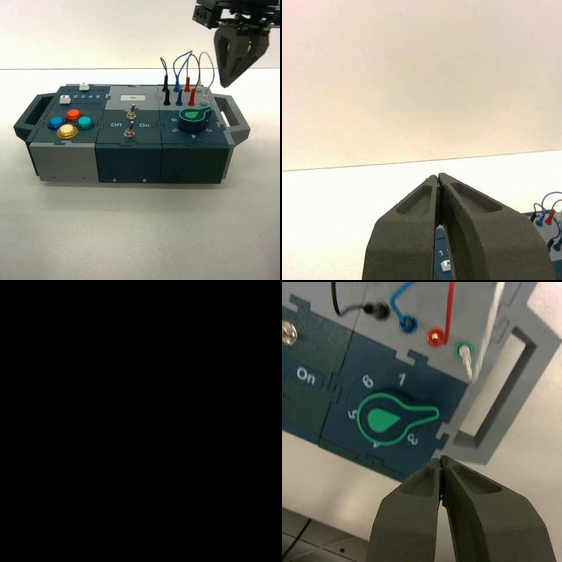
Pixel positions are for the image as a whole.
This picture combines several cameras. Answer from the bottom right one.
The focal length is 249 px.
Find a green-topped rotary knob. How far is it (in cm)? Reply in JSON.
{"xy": [382, 420], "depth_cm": 19.3}
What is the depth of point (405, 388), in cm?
20.1
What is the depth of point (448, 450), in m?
0.216
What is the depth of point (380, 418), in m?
0.192
